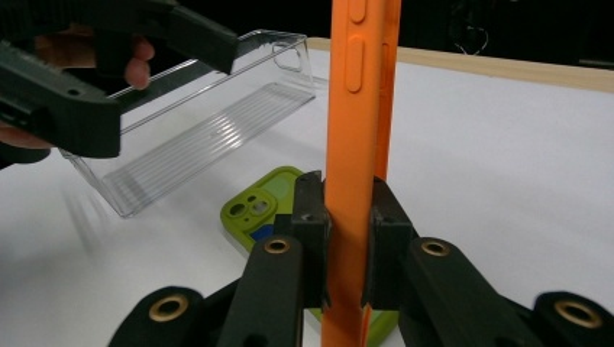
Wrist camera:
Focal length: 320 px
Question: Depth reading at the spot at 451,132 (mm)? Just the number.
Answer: 288

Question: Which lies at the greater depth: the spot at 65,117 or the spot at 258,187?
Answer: spot at 258,187

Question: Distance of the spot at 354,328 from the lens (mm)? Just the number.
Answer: 85

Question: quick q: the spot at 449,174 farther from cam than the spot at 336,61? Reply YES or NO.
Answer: YES.

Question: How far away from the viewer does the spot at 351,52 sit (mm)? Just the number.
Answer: 63

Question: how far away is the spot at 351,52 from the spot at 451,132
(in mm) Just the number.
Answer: 256

